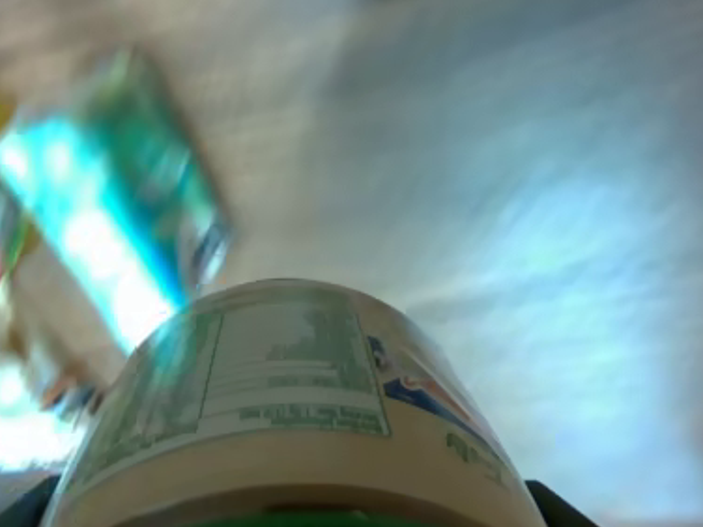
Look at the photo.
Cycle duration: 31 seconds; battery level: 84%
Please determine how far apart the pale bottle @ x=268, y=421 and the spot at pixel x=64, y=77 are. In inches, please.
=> Approximately 6.7 inches.
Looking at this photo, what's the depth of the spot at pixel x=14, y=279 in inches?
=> Maybe 10.7 inches.
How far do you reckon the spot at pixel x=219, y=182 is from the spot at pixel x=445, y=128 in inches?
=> I get 3.1 inches.
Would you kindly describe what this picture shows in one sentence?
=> A pale, rounded container with green printed labels is seen close up at the bottom, above a blurry, shiny surface with a teal-and-blue package and other items at the left.
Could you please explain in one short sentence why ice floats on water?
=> Ice floats because it is less dense than liquid water.
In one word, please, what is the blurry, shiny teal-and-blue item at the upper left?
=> Package
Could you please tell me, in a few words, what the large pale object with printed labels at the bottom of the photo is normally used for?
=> Holding a packaged product
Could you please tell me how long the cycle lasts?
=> The cycle lasts 31 seconds.
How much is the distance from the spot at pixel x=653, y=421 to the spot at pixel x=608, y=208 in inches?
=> Around 4.0 inches.
